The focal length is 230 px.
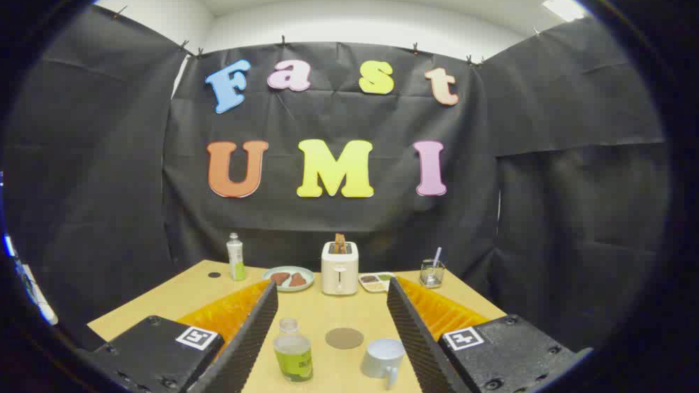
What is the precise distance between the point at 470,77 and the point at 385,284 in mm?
1409

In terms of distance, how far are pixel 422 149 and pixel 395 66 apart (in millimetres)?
601

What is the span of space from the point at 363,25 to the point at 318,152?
1.069m

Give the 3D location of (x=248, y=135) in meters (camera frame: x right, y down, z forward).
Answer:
(-0.490, -0.345, 0.995)

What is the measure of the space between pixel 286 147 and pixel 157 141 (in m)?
0.705

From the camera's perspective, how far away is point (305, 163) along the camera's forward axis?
1.018 meters

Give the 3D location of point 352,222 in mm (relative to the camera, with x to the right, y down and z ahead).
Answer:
(15, 133, 1007)

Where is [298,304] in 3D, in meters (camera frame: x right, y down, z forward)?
(-0.152, 0.388, 0.621)

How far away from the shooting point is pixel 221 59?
96.0 centimetres

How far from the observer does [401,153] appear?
105.3 centimetres

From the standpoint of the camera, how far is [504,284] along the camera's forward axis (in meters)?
0.910

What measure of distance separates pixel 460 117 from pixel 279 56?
1098 mm

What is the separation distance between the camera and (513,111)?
2.840 ft

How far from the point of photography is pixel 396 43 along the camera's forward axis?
1087 millimetres

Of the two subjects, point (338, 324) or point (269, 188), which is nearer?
point (338, 324)

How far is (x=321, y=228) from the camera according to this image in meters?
0.991

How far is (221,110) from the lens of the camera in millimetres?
971

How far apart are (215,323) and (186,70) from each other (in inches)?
60.30

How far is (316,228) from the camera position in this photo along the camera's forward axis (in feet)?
3.241

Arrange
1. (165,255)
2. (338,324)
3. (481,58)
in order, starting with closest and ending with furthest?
1. (338,324)
2. (165,255)
3. (481,58)

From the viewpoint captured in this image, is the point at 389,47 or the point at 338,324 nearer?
the point at 338,324

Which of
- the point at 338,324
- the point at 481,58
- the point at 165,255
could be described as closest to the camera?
the point at 338,324
